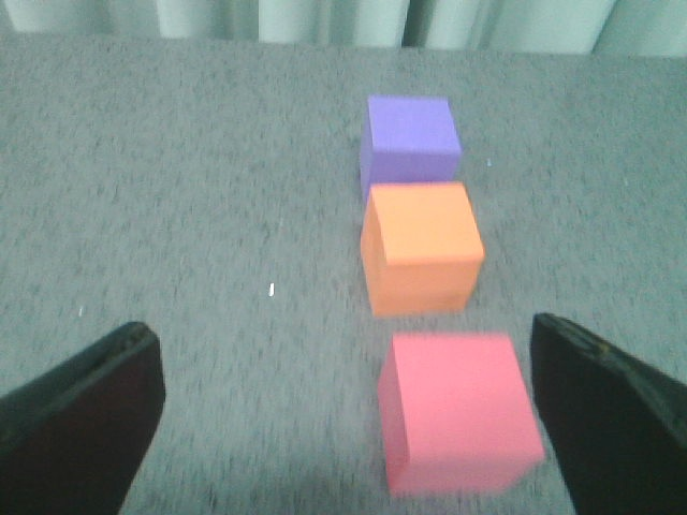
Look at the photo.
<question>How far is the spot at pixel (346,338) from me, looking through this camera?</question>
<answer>I'd say 32.3 centimeters.</answer>
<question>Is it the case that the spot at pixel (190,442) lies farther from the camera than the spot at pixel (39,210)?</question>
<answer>No</answer>
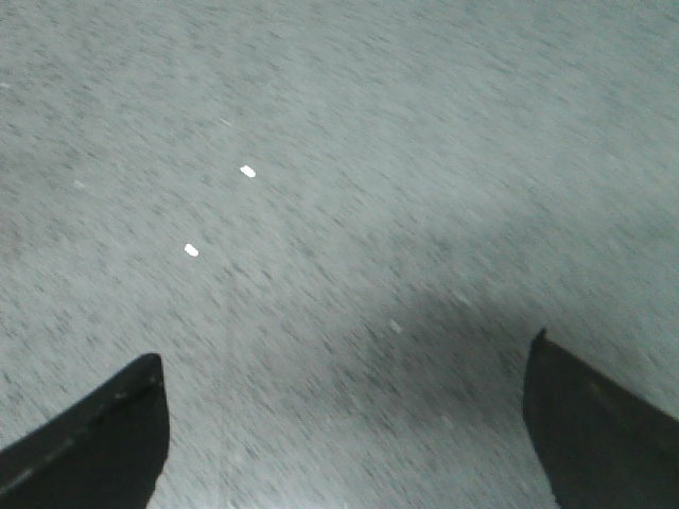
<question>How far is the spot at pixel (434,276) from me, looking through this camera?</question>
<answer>I'd say 28.6 centimeters.</answer>
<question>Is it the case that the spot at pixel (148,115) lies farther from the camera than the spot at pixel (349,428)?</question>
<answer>Yes</answer>
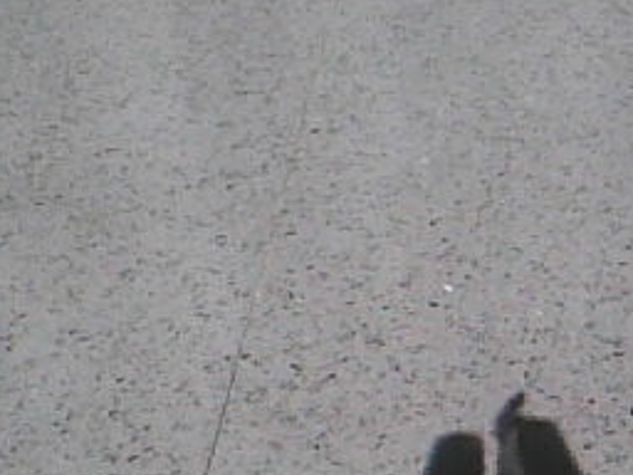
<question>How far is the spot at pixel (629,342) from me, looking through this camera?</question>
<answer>I'd say 37.3 centimeters.</answer>
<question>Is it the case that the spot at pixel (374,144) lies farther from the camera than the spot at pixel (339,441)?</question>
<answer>Yes</answer>
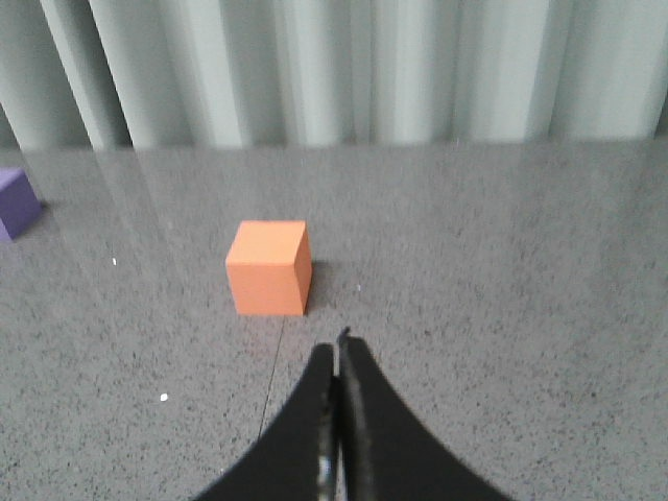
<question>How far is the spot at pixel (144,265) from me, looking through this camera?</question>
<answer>I'd say 52.6 centimeters.</answer>
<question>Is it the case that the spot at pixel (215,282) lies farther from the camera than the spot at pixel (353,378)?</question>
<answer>Yes</answer>
